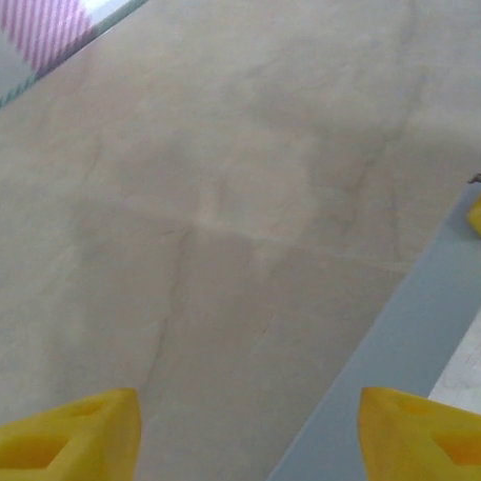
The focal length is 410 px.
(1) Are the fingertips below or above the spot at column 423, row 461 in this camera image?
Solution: above
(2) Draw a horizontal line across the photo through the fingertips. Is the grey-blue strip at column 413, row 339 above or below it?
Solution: above
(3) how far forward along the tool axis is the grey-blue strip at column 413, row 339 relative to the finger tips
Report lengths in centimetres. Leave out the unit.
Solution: 6.1
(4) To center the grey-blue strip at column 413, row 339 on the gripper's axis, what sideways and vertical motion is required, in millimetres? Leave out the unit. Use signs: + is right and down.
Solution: +65, +28
